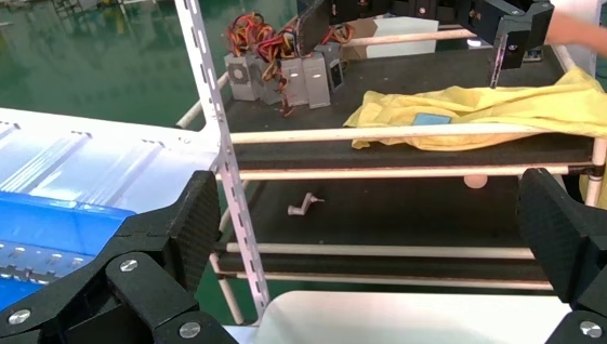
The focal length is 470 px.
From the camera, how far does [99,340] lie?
0.344 feet

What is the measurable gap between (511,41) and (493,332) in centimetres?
59.8

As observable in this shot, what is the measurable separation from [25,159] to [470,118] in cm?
97.0

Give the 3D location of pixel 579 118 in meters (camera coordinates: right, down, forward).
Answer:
(0.676, -0.131, 1.096)

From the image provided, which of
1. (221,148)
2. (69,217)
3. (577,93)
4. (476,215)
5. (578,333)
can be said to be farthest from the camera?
(476,215)

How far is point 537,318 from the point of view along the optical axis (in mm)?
757

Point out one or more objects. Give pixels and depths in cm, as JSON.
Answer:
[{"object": "cart", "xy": [400, 156], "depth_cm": 118.9}]

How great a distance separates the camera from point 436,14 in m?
0.33

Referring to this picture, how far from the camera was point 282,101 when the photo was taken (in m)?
1.41

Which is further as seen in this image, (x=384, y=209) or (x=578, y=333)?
(x=384, y=209)

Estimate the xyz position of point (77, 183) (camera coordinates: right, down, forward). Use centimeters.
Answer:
(-28.3, 1.4, 61.3)

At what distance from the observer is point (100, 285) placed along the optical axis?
0.11 m

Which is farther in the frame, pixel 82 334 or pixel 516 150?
pixel 516 150

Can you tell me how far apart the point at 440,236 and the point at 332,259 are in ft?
1.19

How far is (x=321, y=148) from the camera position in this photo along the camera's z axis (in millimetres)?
1259

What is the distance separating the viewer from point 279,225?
1564 mm

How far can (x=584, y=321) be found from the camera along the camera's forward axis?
0.08 m

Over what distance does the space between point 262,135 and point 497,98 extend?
623 millimetres
